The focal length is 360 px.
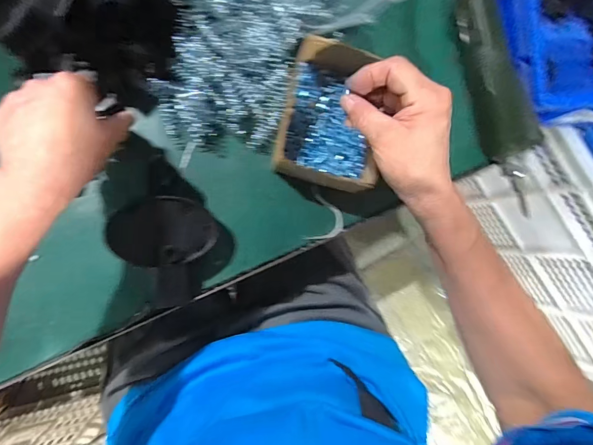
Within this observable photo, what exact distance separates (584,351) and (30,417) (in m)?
1.299

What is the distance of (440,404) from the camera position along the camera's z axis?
0.569 metres

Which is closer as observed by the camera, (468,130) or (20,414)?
(468,130)

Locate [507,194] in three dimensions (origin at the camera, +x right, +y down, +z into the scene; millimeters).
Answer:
(416, -57, 775)

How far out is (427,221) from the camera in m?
0.308

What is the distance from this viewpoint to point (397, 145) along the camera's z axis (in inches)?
11.54

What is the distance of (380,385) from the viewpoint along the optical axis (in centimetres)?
40.2

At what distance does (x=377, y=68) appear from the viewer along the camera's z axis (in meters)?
0.290

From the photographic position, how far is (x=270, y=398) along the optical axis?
32.8cm

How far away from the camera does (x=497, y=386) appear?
342 millimetres

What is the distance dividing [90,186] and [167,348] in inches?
7.94

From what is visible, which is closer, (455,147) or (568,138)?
(455,147)

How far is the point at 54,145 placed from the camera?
0.754 feet

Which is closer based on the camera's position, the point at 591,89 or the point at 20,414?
the point at 591,89

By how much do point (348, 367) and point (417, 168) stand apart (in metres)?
0.231

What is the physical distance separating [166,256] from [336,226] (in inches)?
7.11

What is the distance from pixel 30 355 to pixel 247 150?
0.292 metres

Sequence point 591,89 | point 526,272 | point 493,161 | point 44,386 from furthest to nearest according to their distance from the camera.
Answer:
point 44,386 → point 526,272 → point 591,89 → point 493,161

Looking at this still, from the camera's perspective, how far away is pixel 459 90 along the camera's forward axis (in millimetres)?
418

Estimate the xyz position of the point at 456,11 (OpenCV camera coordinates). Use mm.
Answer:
(163, -218, 395)

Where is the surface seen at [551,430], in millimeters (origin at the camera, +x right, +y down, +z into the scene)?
(181, 149, 281)

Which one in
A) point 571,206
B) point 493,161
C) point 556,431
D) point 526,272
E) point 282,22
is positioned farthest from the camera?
point 526,272

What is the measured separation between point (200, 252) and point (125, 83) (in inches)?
7.46
